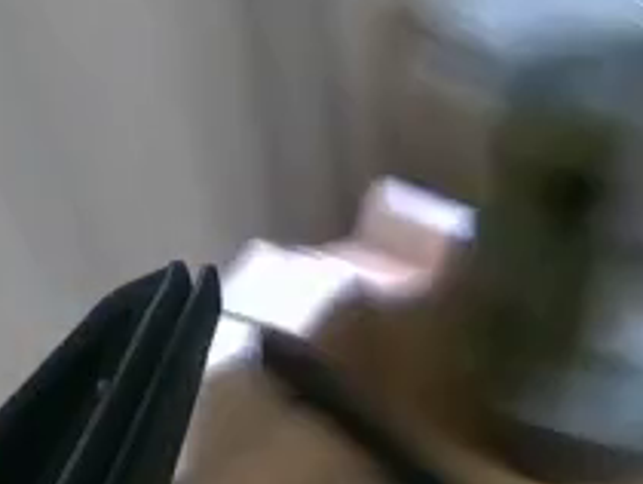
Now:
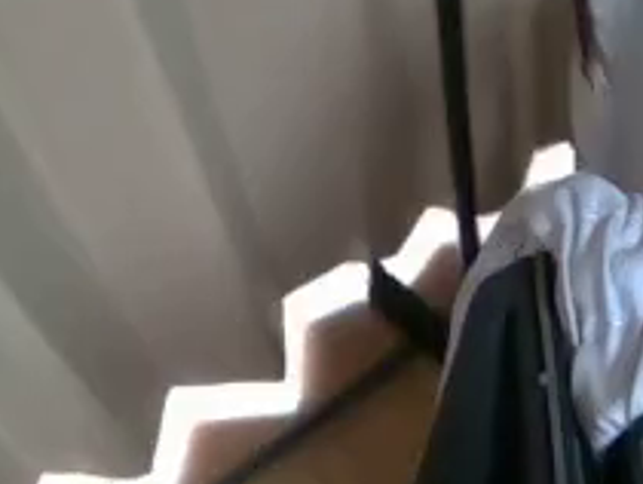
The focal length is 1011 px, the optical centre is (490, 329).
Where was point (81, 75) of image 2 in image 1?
out of view
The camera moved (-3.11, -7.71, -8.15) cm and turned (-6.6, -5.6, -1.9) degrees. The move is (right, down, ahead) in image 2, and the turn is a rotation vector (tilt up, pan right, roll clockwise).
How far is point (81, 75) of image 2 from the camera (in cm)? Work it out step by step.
Match in image 1: out of view, so can't triangulate
Depth by eye ~ 79.6 cm
